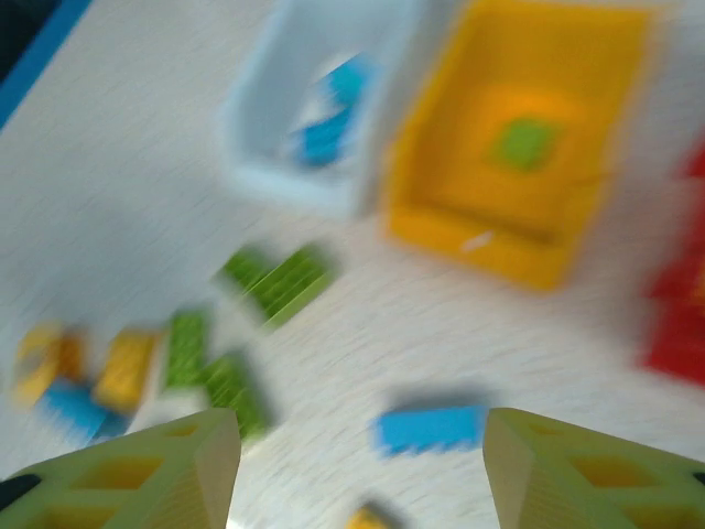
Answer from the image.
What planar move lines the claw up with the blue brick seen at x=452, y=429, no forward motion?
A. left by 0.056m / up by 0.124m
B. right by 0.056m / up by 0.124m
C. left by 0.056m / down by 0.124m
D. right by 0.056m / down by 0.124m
D. right by 0.056m / down by 0.124m
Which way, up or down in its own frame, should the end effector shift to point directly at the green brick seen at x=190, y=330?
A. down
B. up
A. down
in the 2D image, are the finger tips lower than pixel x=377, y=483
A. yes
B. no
B. no
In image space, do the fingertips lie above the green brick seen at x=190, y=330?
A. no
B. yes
A. no
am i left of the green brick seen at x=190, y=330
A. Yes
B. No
B. No
